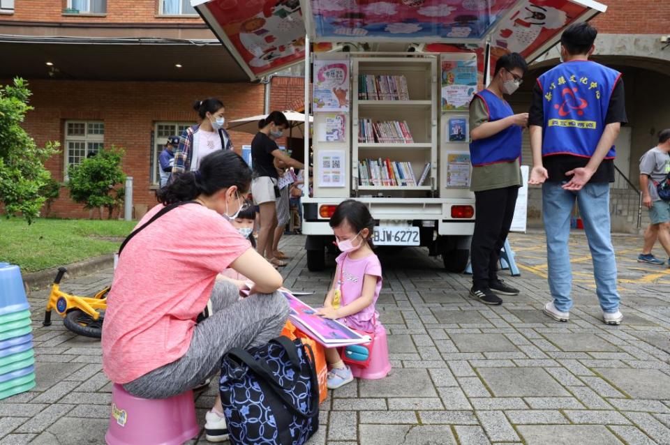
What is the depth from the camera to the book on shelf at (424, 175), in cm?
569.1
